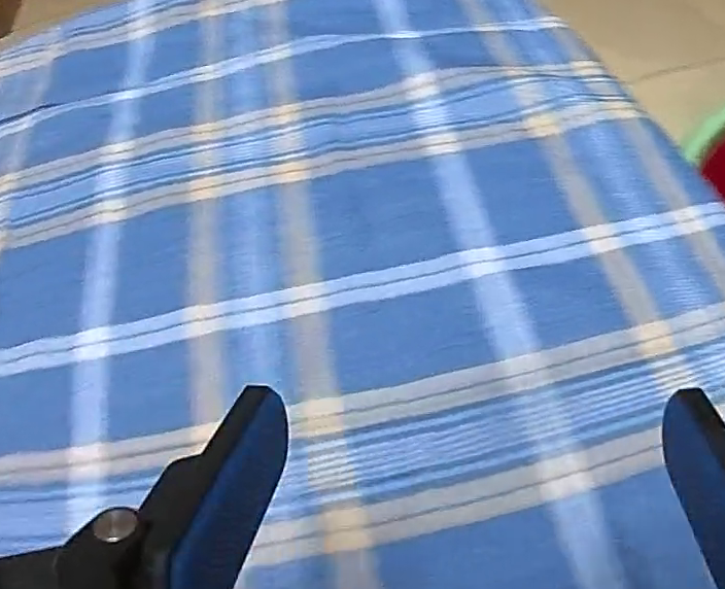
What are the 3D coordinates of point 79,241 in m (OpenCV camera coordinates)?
(-0.124, -0.020, 0.256)

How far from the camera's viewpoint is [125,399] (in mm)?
210

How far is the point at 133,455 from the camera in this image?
198 mm

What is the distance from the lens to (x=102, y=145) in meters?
0.291

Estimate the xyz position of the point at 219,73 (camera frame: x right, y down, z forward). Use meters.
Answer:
(-0.078, -0.112, 0.311)

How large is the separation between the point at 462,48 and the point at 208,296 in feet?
0.581

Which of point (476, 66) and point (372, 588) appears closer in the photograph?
point (372, 588)

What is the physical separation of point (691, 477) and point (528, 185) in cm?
17.0

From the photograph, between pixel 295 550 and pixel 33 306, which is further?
pixel 33 306

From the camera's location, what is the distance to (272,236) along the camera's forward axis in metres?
0.245

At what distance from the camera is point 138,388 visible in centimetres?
21.2

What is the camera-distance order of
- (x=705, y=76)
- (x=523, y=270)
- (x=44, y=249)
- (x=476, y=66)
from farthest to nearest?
(x=705, y=76)
(x=476, y=66)
(x=44, y=249)
(x=523, y=270)

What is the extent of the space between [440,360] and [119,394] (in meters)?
0.113

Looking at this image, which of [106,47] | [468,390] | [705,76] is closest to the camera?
[468,390]

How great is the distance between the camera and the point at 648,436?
0.587 ft

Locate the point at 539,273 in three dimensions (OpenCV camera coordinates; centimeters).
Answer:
(6.3, -0.7, 22.0)

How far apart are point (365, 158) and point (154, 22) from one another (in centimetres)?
18.5

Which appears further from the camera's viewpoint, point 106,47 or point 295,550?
point 106,47

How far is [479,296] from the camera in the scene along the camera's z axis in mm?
218

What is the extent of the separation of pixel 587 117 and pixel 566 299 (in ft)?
0.322

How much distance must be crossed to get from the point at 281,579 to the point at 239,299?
101 mm

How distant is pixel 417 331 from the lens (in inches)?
8.41

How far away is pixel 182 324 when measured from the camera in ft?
0.740
